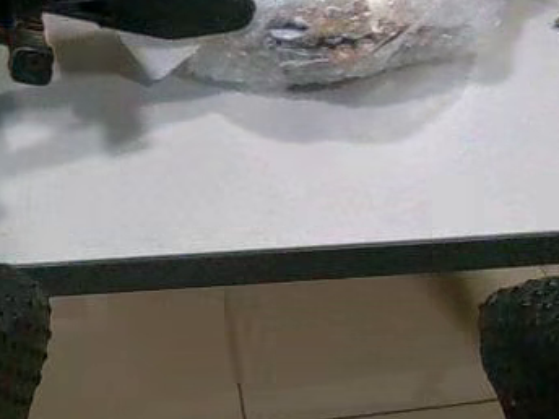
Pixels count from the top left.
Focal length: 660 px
Operator: is the spot at pixel <148, 400> more distant from the lens than the spot at pixel <34, 184>
(Y/N)
Robot: Y.
Operator: From this vantage point, how far off is the spot at pixel <30, 208>? Use a full sentence.
Robot: The z-distance from the camera to the spot at pixel <30, 208> is 0.212 m.
Operator: Which is more close to camera, the spot at pixel <290, 182> or the spot at pixel <30, 18>? Use a full sentence.
Robot: Between the spot at pixel <290, 182> and the spot at pixel <30, 18>, the lens is nearest to the spot at pixel <30, 18>.
Operator: Distance, the spot at pixel <290, 182> to the spot at pixel <34, 184>? Use a full sentence.
Robot: As the crow flies, the spot at pixel <290, 182> to the spot at pixel <34, 184> is 0.087 m.
Operator: how far away is the spot at pixel <143, 140> from the camera in this shot
Use a full sentence.
Robot: The spot at pixel <143, 140> sits 0.235 m from the camera.
Operator: Can you tell if the spot at pixel <13, 328> is more than 0.16 m away from the camera? (Y/N)
Robot: N.
